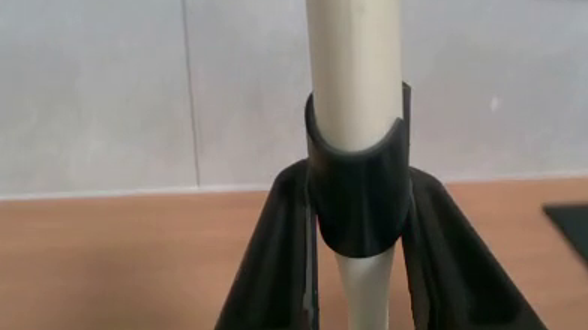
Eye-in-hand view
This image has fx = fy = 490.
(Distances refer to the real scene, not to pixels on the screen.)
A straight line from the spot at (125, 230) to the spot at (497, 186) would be 56 cm long.
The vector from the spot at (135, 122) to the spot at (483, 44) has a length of 48 cm.
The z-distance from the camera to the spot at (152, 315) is 51 cm.
